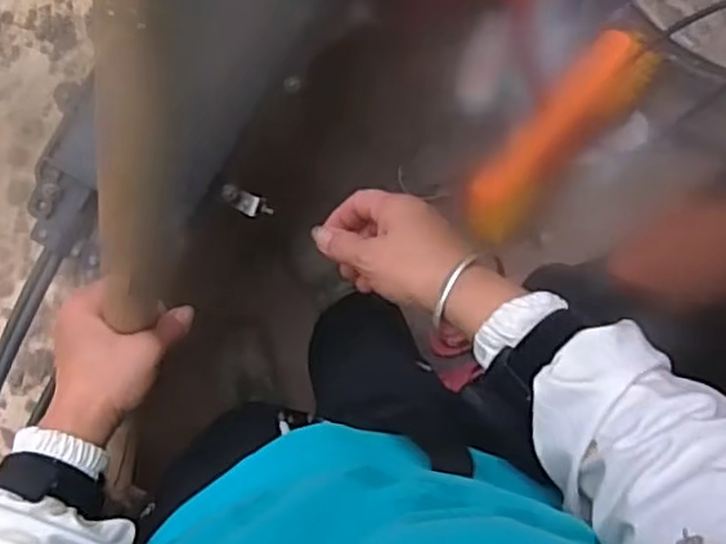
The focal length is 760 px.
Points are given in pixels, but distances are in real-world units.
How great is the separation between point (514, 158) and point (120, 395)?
2.743 ft

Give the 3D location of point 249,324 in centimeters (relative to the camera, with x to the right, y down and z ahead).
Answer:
(-16.0, 7.4, 106.1)

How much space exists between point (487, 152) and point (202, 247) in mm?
446

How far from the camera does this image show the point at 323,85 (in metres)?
1.087

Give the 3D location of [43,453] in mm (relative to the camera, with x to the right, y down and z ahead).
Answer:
(-170, 96, 392)

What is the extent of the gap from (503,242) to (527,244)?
46 millimetres

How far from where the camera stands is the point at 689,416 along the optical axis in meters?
0.354

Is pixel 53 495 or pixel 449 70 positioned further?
pixel 449 70

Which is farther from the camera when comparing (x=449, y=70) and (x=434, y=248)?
(x=449, y=70)

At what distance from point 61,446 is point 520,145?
2.903ft

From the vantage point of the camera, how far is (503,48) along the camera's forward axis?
1.109 meters

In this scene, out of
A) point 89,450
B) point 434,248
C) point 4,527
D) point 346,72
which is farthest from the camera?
point 346,72

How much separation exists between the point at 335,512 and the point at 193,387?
78.5 cm

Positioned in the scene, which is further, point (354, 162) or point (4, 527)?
point (354, 162)

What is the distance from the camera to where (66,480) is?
1.278ft

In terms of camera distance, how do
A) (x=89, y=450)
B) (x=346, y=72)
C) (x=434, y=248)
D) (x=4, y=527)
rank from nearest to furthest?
(x=4, y=527)
(x=89, y=450)
(x=434, y=248)
(x=346, y=72)

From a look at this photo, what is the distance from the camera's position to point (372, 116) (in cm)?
111.2

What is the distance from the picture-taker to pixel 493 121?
1.140 metres

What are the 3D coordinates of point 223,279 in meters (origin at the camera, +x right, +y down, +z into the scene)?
(-0.190, 0.010, 1.026)

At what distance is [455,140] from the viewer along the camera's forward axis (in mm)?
1142

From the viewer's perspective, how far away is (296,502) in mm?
300

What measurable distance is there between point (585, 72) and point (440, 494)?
2.998ft

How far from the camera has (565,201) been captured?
3.870 ft
